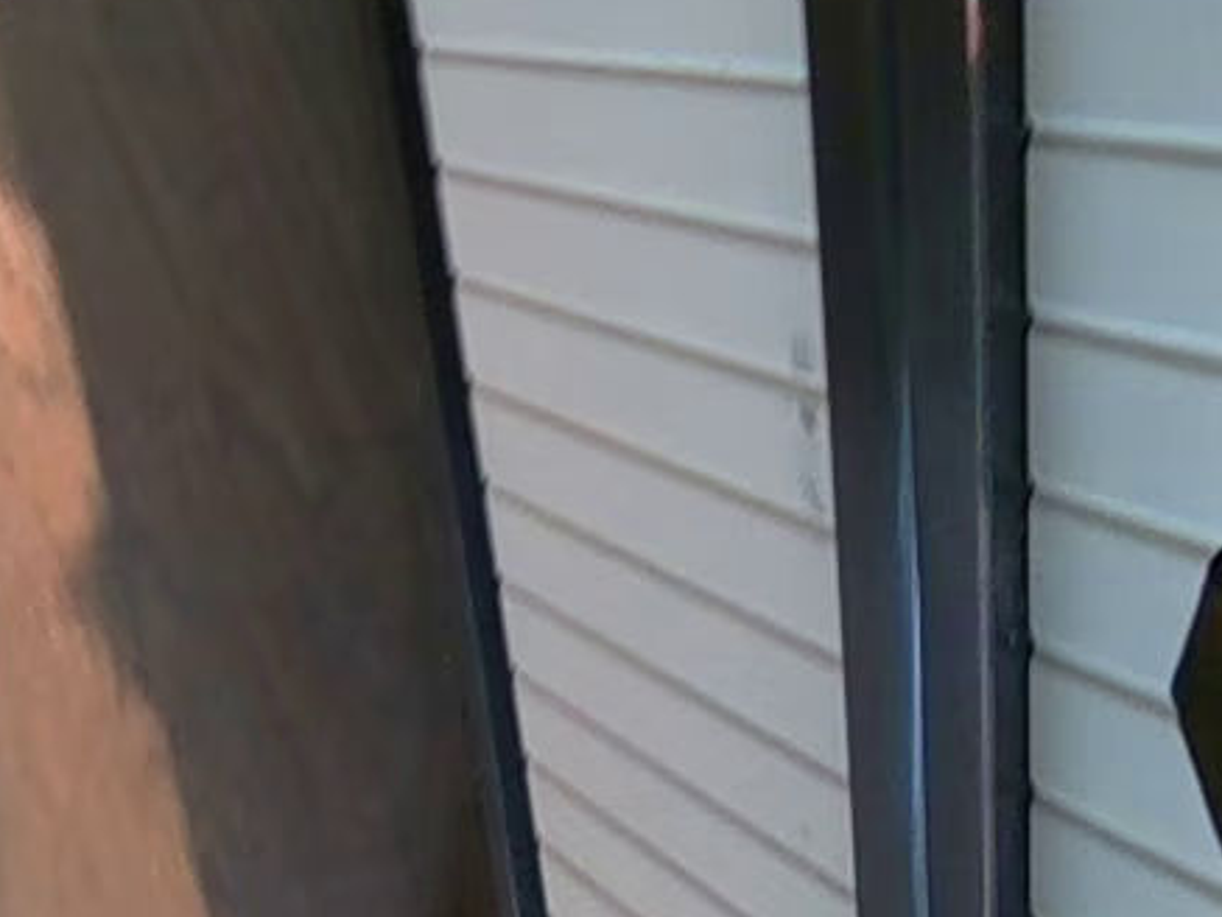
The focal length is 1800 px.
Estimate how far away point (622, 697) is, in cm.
33.3
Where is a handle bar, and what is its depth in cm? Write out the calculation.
Location: (918, 669)
Endpoints: (845, 667), (1027, 662)
Span in pixels = sqrt((1027 - 845)^2 + (667 - 662)^2) = 182 px
True span ≈ 2.2 cm
Distance = focal length * true span / span in pixels = 1800 * 2.2 / 182 = 21.8 cm
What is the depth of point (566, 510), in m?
0.33
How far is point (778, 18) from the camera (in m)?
0.22
